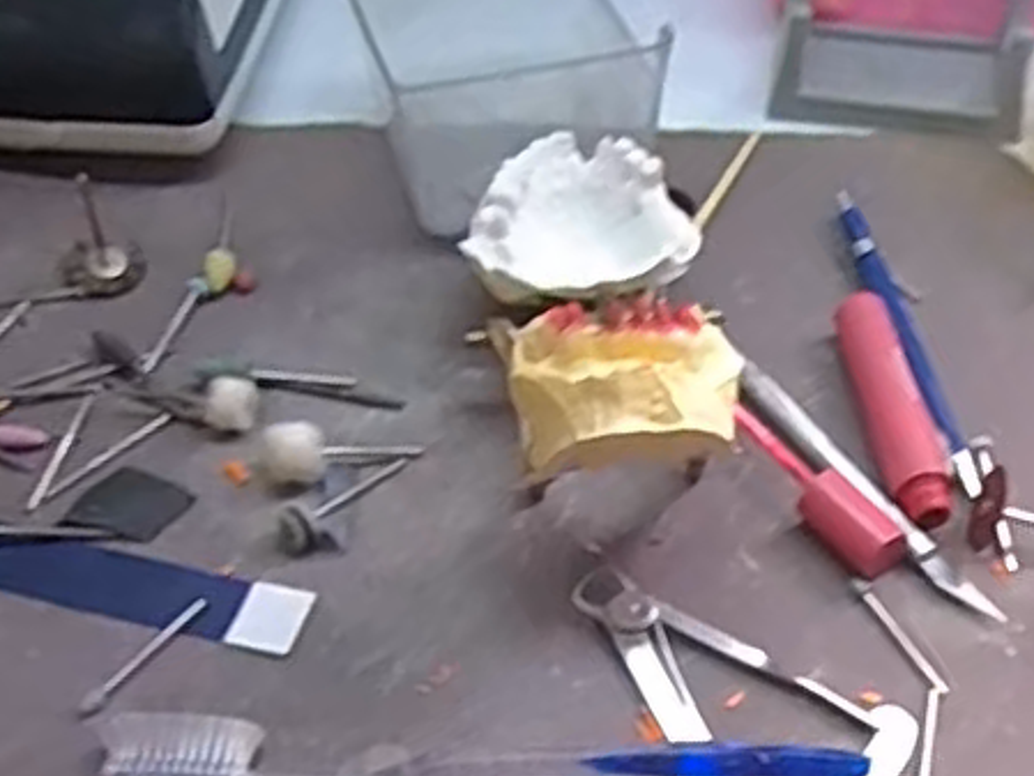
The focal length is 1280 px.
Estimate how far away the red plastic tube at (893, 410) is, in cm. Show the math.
Edges: (844, 299), (941, 528)
Physical span ≈ 7.7 cm
Apparent span = √((941 - 844)² + (528 - 299)²) = 249 px
Distance = focal length × physical span / apparent span = 1280 × 7.7 / 249 = 39.6 cm
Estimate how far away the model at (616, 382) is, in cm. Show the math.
Edges: (509, 404), (743, 361)
Physical span ≈ 6.0 cm
Apparent span = √((743 - 509)² + (404 - 361)²) = 238 px
Distance = focal length × physical span / apparent span = 1280 × 6.0 / 238 = 32.3 cm
